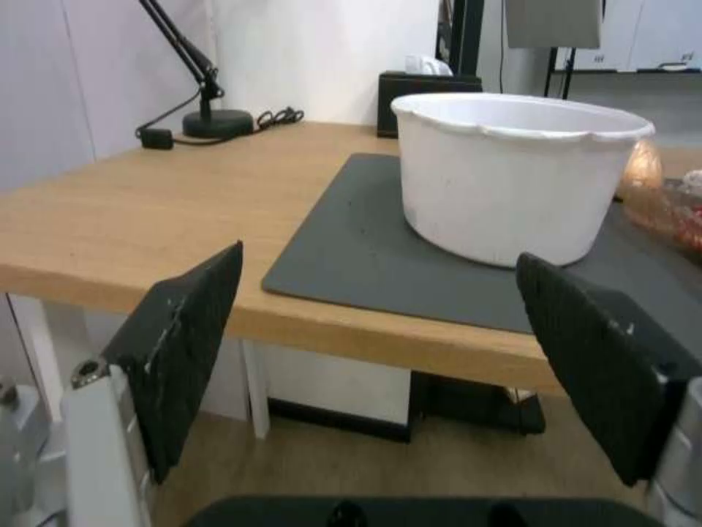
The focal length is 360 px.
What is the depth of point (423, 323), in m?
0.272
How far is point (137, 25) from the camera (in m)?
0.885
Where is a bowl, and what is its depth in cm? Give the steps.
Pixel: (512, 176)
Endpoints: (401, 171), (615, 189)
Size in the image = sqrt((615 - 401)^2 + (189 - 171)^2) = 215 px
Physical size ≈ 18.2 cm
Distance from the camera = focal length * physical size / size in the image = 360 * 18.2 / 215 = 30.5 cm
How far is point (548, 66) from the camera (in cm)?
241.8
